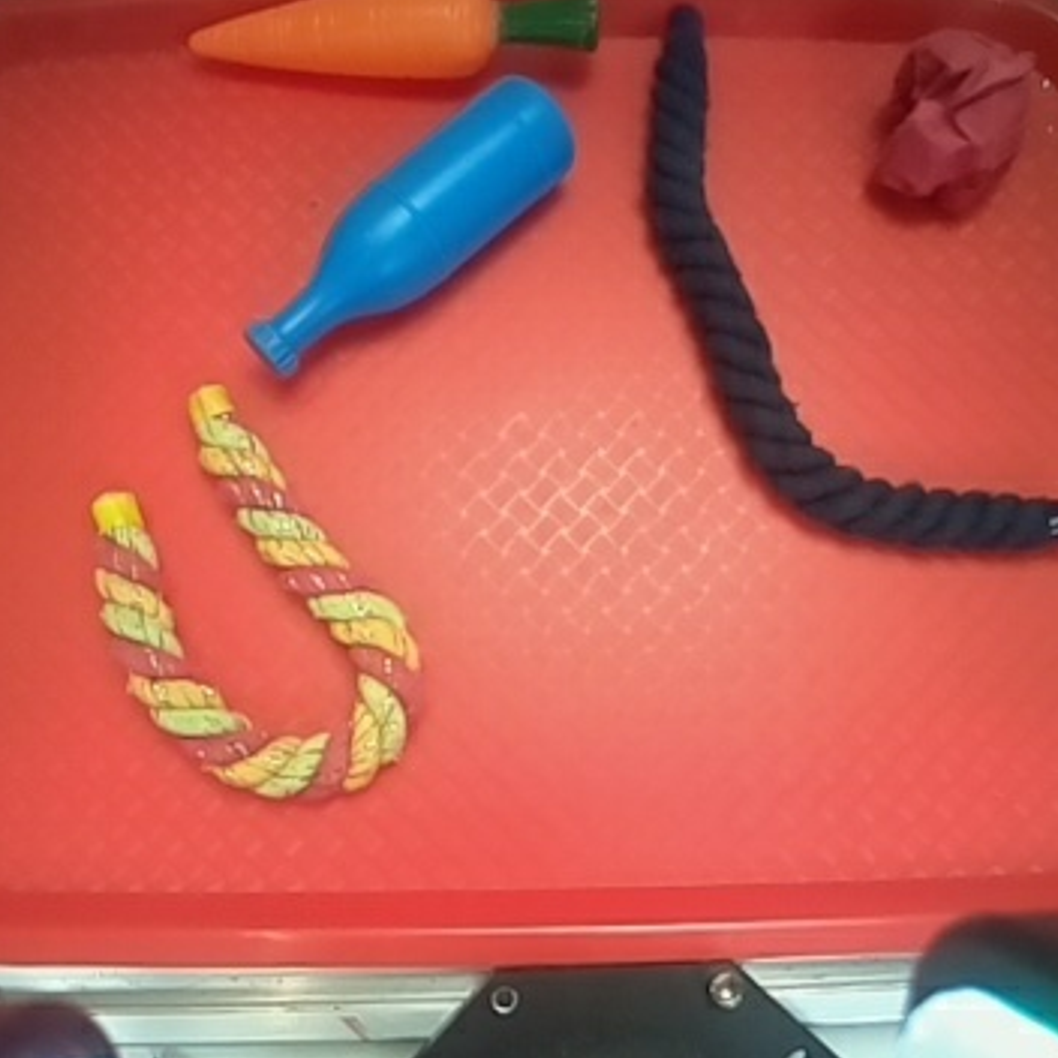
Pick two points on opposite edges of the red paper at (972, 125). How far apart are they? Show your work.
Actual span ≈ 4.1 cm
Edges: (890, 105), (1024, 138)
Span in pixels = √((1024 − 890)² + (138 − 105)²) = 138 px
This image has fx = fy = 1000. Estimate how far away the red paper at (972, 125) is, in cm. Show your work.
Depth = focal length × actual span / span in pixels = 1000 × 4.1 / 138 = 29.7 cm
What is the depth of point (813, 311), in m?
0.282
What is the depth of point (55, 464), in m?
0.273
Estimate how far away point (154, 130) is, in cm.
28.0
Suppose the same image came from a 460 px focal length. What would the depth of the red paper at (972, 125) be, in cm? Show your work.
Depth = focal length × actual span / span in pixels = 460 × 4.1 / 138 = 13.7 cm
